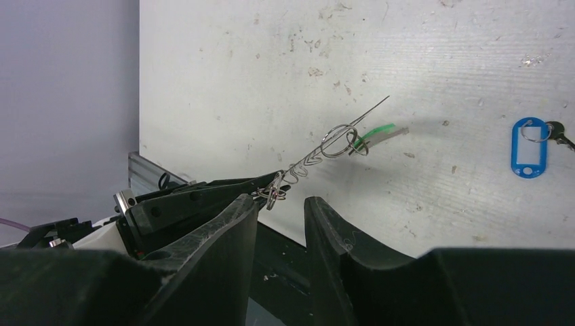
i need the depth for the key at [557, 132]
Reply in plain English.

Somewhere near 22.2cm.

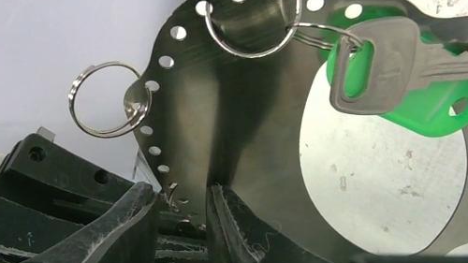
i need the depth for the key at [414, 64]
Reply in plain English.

Somewhere near 9.9cm.

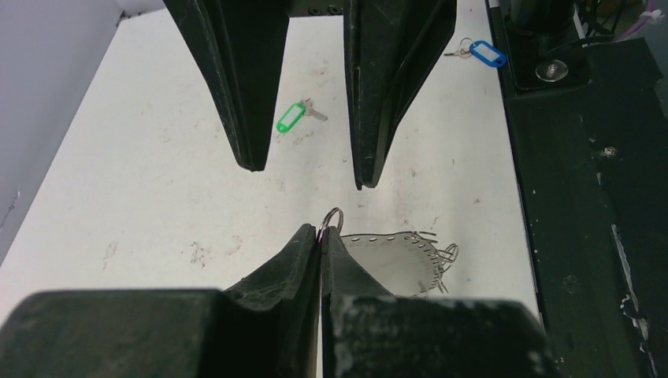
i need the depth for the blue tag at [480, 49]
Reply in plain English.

Somewhere near 40.4cm.

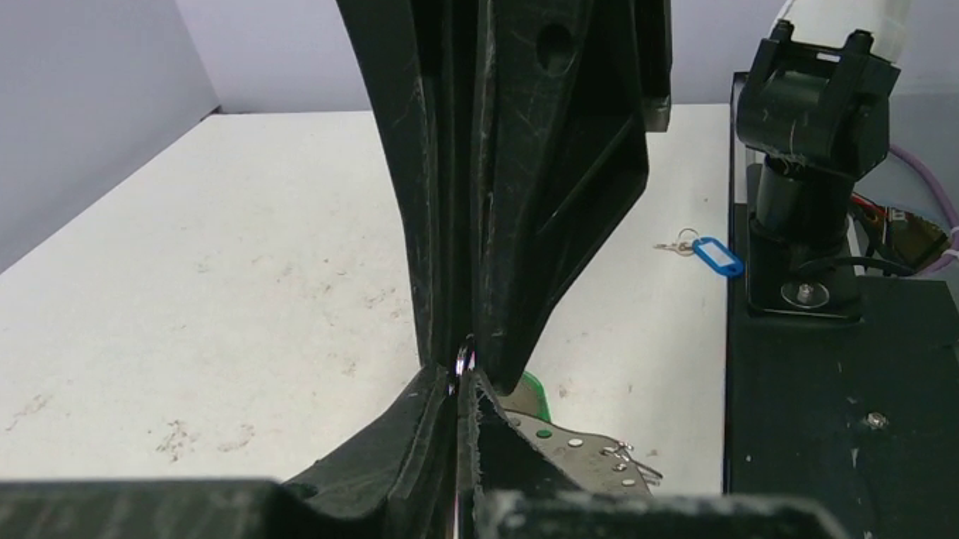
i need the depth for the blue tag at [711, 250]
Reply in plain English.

Somewhere near 47.7cm.

